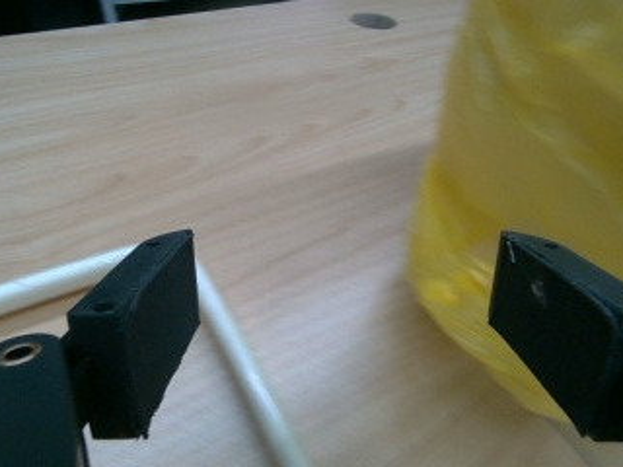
Input: Depth reading at the surface at [109, 353], in millimetres?
Output: 65 millimetres
Input: Taking depth into account, what's the distance between the surface at [540, 279] and the surface at [69, 37], in millimetres?
Output: 418 millimetres
Input: When you look at this picture and think about how far things are from the camera, which would you say is nearer, the surface at [69, 37] or the surface at [421, 259]?
Output: the surface at [421, 259]
Input: Estimate how far from the lens the surface at [540, 279] is. I need it in millimetres.
Output: 83 millimetres
Input: How far is the surface at [24, 187] to the surface at [109, 353], in millimetres?
Output: 206 millimetres
